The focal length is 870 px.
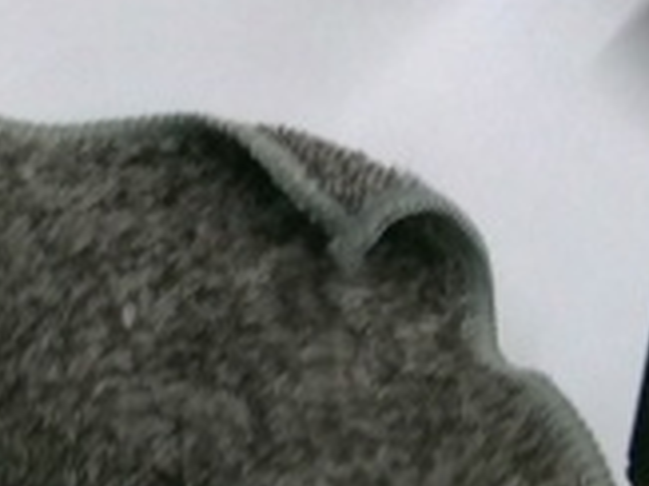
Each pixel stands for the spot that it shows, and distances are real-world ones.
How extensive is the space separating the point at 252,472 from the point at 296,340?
30 millimetres

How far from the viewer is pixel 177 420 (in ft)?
0.444

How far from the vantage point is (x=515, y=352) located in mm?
194

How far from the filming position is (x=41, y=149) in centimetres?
18.3

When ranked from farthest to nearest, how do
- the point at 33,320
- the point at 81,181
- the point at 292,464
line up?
the point at 81,181 > the point at 33,320 > the point at 292,464

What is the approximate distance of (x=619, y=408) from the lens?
190 mm

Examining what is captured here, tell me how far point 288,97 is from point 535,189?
0.064m

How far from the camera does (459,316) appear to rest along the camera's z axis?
0.169 meters

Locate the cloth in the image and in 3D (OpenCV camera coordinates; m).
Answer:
(189, 452), at (-0.021, 0.032, 0.130)

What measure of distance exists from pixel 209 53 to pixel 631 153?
109mm

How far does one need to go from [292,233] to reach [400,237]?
0.81 inches

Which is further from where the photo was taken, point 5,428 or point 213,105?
point 213,105

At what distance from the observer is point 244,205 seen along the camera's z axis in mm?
172

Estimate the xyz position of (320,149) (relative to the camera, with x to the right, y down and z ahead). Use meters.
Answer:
(-0.001, -0.017, 0.161)

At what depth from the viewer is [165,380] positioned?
14.3cm

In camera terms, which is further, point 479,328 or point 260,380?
point 479,328

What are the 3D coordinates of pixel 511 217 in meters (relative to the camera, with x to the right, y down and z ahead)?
(0.043, -0.006, 0.213)

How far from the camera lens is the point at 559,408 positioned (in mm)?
140
